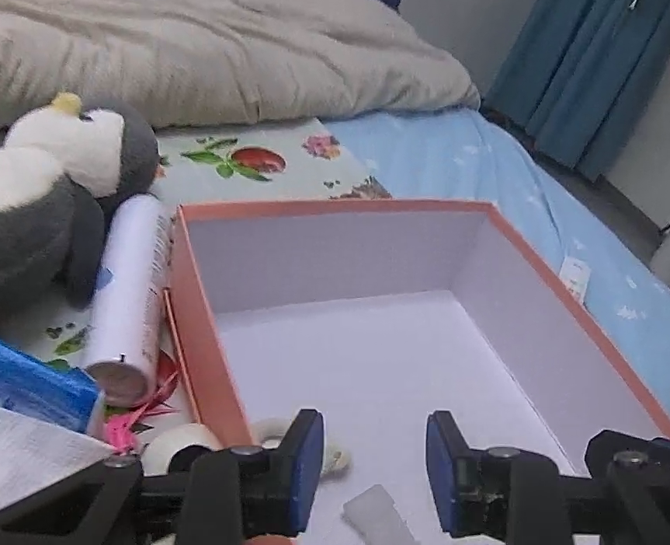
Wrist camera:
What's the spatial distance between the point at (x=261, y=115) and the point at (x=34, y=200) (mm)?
My estimate is 411 millimetres.
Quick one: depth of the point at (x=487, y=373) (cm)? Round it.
Estimated at 54 centimetres.
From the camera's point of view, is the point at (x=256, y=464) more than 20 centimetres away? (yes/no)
no
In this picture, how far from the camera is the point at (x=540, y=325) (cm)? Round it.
Somewhere near 51 centimetres.
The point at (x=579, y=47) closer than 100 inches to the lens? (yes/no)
yes
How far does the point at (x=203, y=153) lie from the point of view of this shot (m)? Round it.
0.70 metres, roughly.
